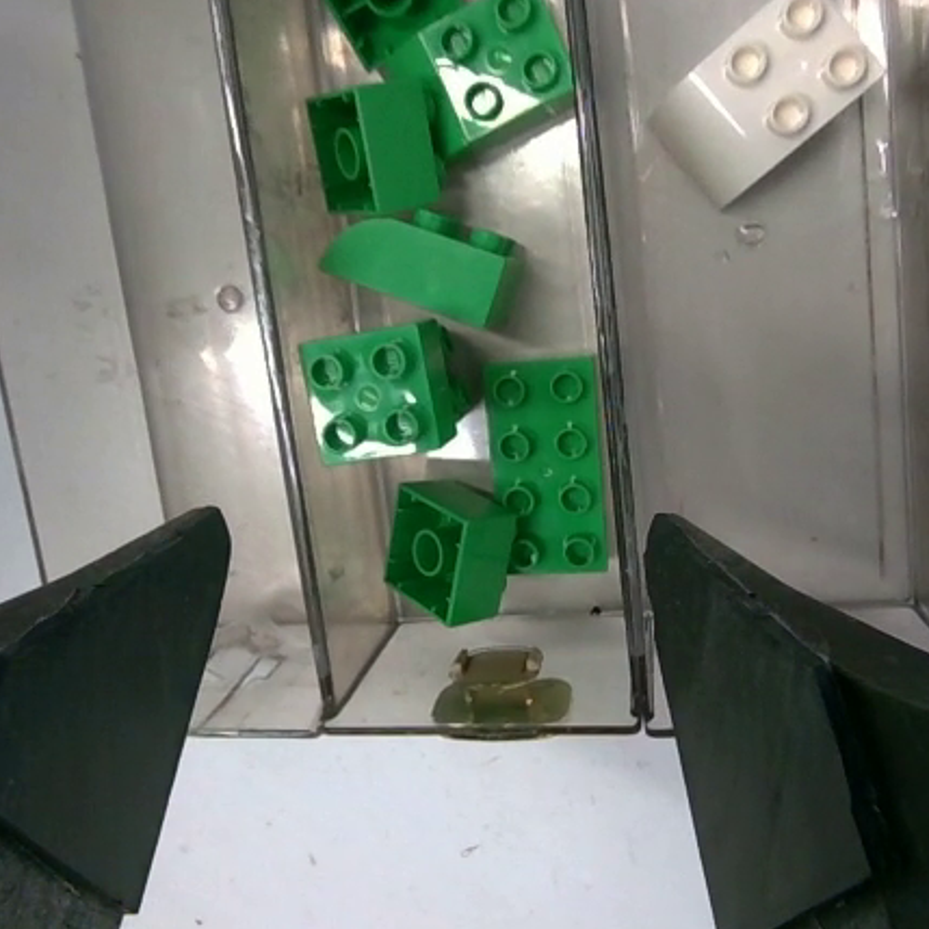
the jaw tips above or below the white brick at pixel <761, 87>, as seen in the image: Below.
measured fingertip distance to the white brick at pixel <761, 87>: 14 cm.
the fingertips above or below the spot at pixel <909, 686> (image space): Above.
